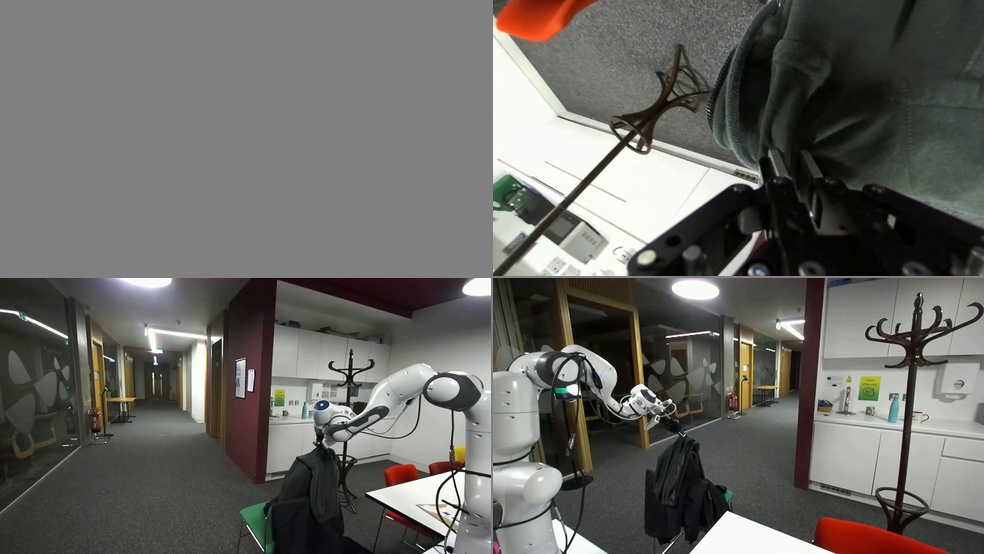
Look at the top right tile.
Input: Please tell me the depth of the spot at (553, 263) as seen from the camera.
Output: 2027 millimeters.
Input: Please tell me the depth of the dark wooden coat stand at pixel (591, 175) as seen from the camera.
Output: 1341 millimeters.
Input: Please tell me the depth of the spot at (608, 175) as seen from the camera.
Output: 2390 millimeters.
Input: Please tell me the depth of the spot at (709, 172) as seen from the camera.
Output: 2224 millimeters.
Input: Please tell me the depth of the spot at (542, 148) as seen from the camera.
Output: 2882 millimeters.
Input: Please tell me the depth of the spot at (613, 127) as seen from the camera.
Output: 1546 millimeters.
